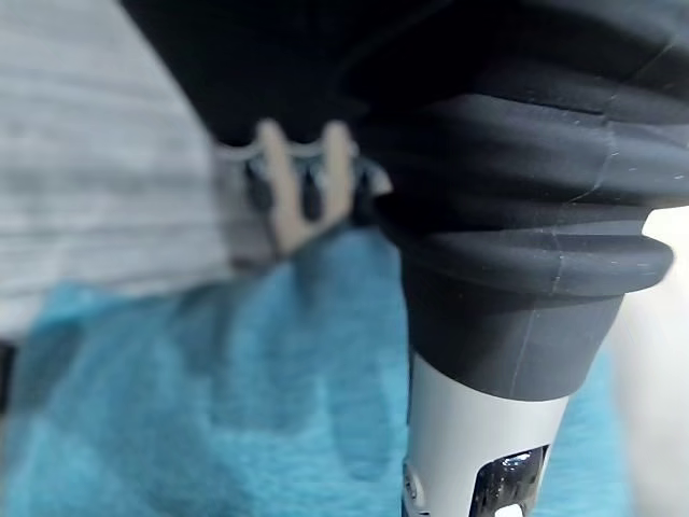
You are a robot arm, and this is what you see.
**How far back from the lens is the spot at pixel (515, 336)? Use a full sentence.**
The estimated depth of the spot at pixel (515, 336) from the camera is 7.3 cm.

**Which of the spot at pixel (179, 18) and the spot at pixel (669, 57) is at the front, depth-wise? Use a full sentence.**
Of the spot at pixel (669, 57) and the spot at pixel (179, 18), the one nearer the lens is the spot at pixel (669, 57).

**How far is the spot at pixel (179, 18) to the spot at pixel (669, 57)? Use a full sentence.**
In the real scene, the spot at pixel (179, 18) and the spot at pixel (669, 57) are separated by 10.3 cm, point to point.

**So how far away from us is the spot at pixel (532, 475) in this picture? Use a full sentence.**
The spot at pixel (532, 475) has a depth from the camera of 9.4 cm.

**How far does the camera sit from the spot at pixel (503, 382)? Use a full sentence.**
From the lens, the spot at pixel (503, 382) is about 7.9 cm away.

